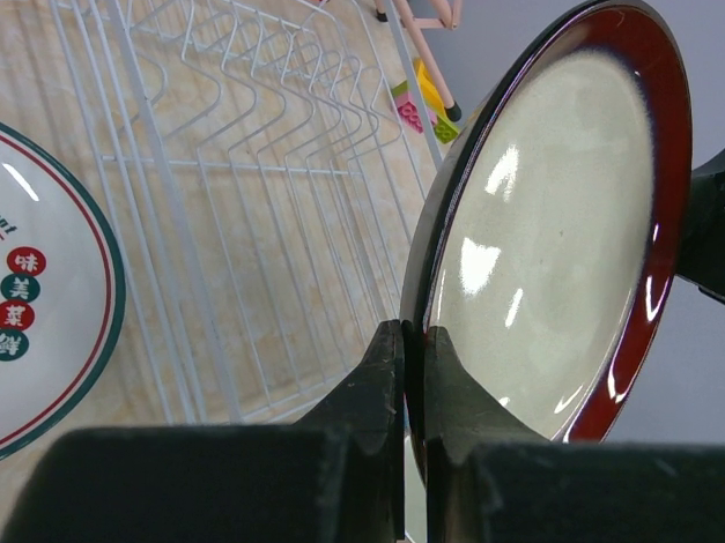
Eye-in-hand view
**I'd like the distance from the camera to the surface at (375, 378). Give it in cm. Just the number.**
9.9

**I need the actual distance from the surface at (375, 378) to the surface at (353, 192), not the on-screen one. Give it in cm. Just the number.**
48.3

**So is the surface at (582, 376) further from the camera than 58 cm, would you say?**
No.

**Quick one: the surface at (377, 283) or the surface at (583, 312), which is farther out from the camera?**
surface at (377, 283)

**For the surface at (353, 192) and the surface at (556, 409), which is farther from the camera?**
surface at (353, 192)

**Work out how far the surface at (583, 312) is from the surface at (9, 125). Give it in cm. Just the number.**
35.8

